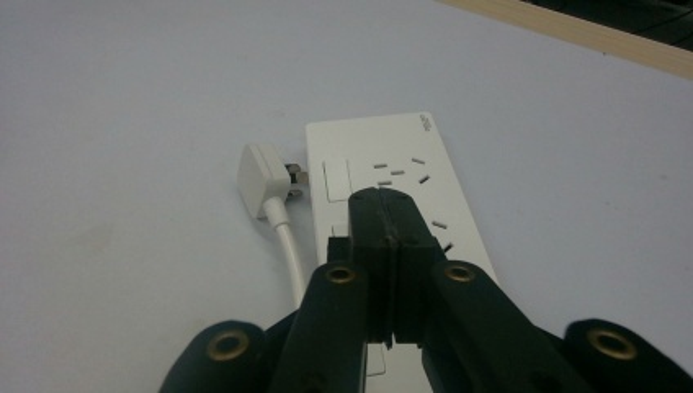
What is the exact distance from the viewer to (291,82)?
28.9cm

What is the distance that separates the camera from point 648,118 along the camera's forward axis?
10.71 inches

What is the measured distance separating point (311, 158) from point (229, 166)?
63 millimetres

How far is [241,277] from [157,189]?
8.6 cm

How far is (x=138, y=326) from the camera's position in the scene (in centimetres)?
17.9

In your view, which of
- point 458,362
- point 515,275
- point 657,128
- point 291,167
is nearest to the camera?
point 458,362

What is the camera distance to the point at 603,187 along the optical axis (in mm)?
234

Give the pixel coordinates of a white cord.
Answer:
(293, 252)

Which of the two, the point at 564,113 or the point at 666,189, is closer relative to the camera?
the point at 666,189

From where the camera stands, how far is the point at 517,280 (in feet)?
0.647

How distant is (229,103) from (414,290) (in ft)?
0.790

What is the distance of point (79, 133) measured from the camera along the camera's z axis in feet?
0.833

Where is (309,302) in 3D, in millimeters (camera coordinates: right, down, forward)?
(-6, 19, 64)

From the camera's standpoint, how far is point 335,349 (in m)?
0.054

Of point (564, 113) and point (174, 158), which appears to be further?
point (564, 113)

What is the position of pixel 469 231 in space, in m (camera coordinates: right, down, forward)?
(0.065, 0.019, 0.186)

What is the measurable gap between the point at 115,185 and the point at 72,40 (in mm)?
188

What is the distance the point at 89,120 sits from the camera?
26.2cm
